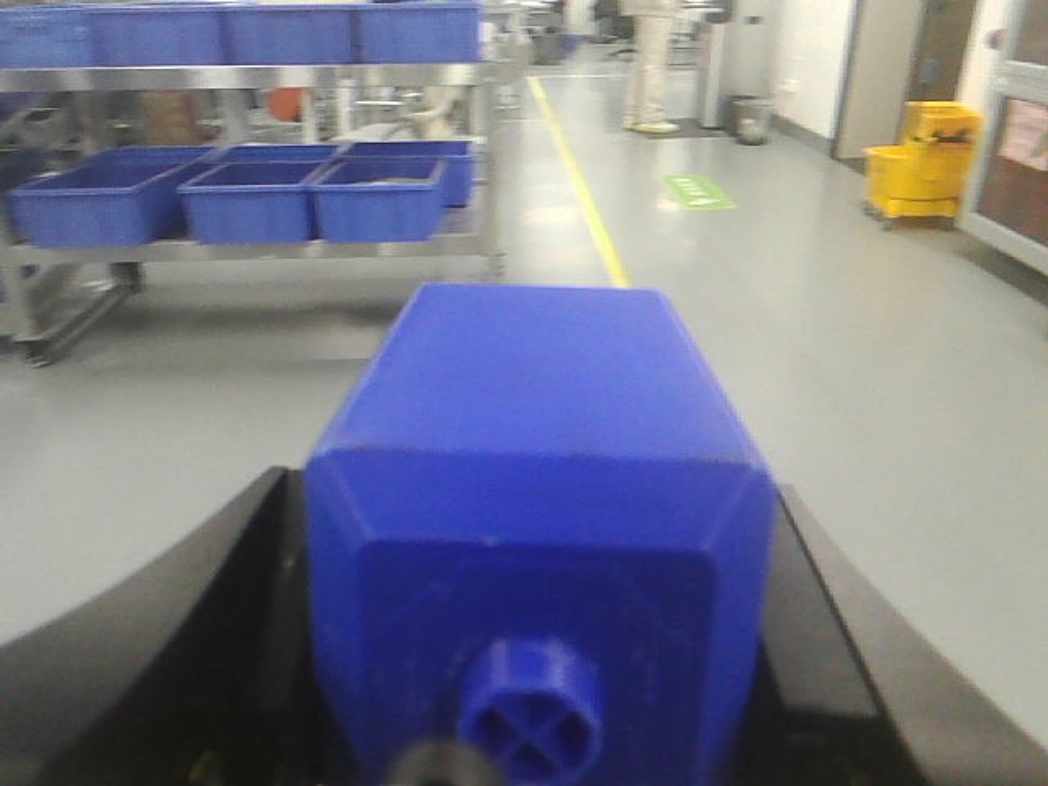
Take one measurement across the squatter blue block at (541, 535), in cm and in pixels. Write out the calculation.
Actual span ≈ 4.5 cm
Endpoints: (307, 530), (772, 540)
Span in pixels = √((772 − 307)² + (540 − 530)²) = 465 px
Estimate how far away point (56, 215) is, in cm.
201.6
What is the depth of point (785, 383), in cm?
231.4
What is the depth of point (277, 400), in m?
2.254
